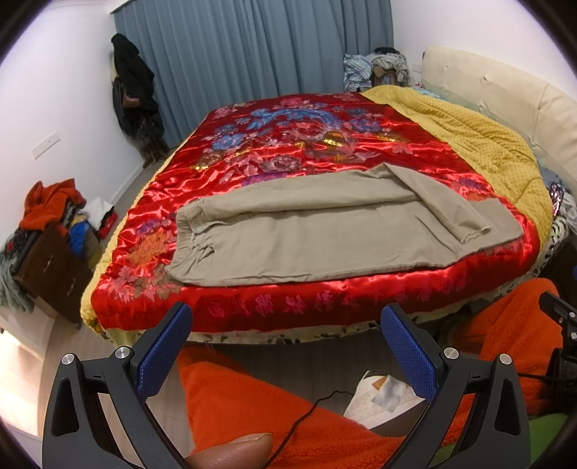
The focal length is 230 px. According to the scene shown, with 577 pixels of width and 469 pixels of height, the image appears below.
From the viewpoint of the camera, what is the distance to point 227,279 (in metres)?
0.389

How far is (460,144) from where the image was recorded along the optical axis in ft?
2.571

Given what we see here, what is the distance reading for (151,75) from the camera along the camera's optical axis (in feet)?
5.621

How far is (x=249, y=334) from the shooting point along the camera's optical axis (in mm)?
430

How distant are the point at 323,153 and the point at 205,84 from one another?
2.228 meters

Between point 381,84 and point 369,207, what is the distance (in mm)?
2457

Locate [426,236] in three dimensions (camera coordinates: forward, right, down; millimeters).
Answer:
(413, 296, 2)

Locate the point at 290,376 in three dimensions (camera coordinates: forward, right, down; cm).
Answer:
(69.9, 0.9, 51.7)

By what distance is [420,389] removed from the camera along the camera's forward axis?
61 millimetres

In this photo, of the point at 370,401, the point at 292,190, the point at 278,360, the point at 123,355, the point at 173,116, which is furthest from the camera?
the point at 173,116

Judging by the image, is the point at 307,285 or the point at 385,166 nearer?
the point at 307,285

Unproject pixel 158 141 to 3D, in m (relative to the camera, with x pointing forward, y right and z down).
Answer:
(2.237, -1.582, -1.152)

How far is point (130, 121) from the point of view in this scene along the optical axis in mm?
1735

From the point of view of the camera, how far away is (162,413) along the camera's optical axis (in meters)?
0.527

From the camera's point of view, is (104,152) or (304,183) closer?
(304,183)

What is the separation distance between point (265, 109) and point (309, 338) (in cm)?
133.5

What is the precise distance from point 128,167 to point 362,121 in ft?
8.181

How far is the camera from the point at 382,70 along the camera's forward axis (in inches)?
73.67

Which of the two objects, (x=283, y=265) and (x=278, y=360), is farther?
(x=278, y=360)

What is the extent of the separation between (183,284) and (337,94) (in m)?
1.858

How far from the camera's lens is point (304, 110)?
1.197 meters

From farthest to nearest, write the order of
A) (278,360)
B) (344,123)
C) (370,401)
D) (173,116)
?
(173,116)
(344,123)
(278,360)
(370,401)

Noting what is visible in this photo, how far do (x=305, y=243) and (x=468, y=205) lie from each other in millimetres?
442
